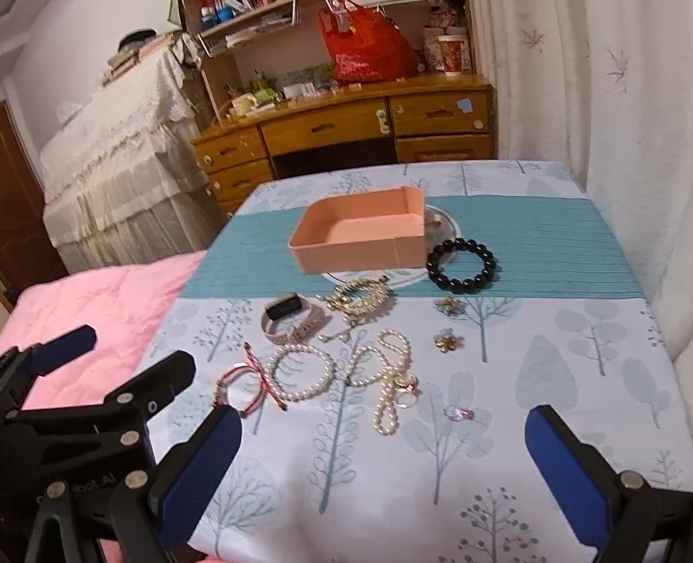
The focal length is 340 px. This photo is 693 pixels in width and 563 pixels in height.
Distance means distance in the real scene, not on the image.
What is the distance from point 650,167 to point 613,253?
0.13 meters

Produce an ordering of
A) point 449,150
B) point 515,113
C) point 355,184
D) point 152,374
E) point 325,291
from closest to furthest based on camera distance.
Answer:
point 152,374
point 325,291
point 355,184
point 515,113
point 449,150

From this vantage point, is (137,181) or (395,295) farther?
(137,181)

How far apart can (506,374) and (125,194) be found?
174.9cm

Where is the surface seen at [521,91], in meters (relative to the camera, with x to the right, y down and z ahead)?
(0.396, -0.465, 0.631)

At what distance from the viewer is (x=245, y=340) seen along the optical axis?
39.6cm

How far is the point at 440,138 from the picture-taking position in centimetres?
107.8

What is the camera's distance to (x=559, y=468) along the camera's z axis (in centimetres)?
7.3

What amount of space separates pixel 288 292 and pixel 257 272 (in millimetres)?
84

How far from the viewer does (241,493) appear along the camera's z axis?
253 millimetres

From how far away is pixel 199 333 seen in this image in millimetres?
428

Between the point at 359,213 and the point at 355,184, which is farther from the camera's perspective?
the point at 355,184

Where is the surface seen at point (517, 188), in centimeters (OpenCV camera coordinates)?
(28.5, -16.4, 50.4)

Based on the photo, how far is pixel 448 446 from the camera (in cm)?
24.3

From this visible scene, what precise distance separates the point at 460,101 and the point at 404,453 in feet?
3.57

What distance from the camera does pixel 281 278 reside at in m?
0.47

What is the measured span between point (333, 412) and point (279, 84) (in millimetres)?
1716

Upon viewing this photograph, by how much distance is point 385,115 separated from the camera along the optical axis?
1.07 meters

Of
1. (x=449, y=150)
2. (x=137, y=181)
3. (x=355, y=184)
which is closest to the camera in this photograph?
(x=355, y=184)

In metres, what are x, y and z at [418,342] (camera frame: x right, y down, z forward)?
(0.072, 0.061, 0.330)

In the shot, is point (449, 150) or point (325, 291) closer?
point (325, 291)

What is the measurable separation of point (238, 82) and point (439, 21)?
1029 mm

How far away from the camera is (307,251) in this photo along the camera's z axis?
16.87 inches
